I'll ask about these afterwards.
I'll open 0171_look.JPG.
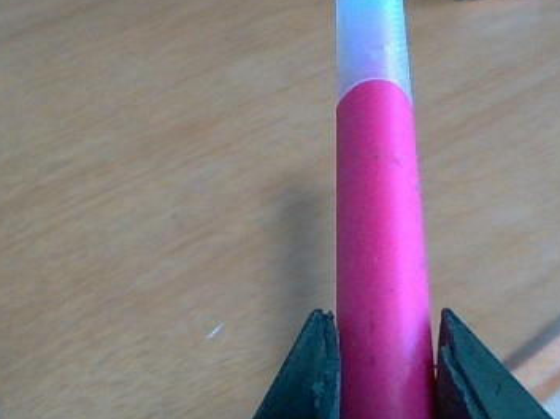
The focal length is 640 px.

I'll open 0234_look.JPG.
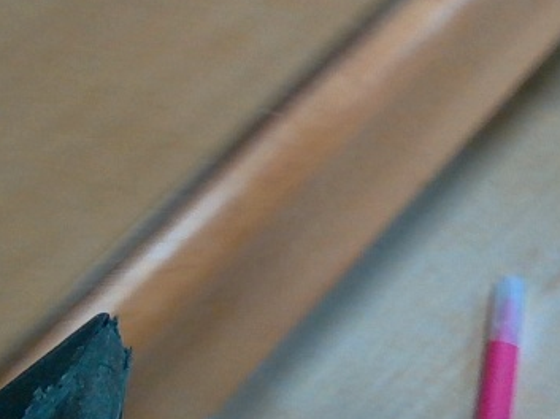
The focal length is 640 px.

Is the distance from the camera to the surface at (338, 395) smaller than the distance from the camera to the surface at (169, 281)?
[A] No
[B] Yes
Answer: [A] No
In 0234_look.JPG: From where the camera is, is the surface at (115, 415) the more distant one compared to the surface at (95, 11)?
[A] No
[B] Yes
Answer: [A] No
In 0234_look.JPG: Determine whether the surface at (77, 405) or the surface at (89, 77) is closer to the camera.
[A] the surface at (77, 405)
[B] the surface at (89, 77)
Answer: [A] the surface at (77, 405)
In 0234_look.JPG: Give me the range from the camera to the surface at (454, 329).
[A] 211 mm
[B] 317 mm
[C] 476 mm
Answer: [B] 317 mm
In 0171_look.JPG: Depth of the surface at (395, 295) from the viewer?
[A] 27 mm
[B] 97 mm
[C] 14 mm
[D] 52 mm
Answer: [B] 97 mm
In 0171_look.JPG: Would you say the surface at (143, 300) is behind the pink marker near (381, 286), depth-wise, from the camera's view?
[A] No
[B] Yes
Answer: [B] Yes
